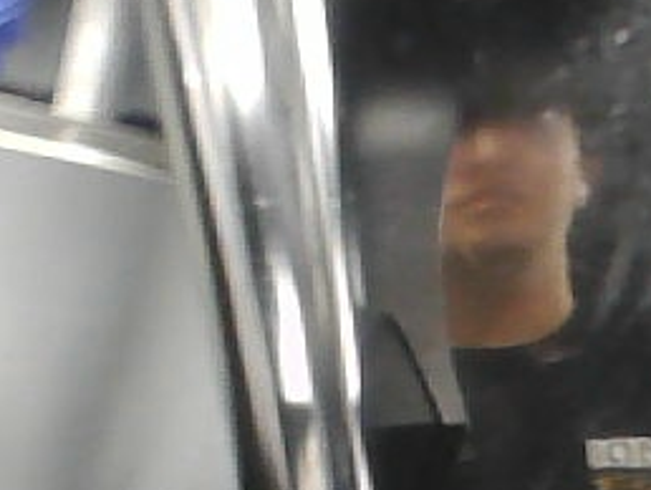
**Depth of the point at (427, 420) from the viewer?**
143 mm.

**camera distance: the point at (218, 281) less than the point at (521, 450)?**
Yes.

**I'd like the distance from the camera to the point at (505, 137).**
140 mm.

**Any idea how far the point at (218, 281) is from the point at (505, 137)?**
39 mm.

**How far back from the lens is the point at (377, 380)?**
139 mm.

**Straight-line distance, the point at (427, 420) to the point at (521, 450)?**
16 mm.

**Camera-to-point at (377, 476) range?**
131 mm.

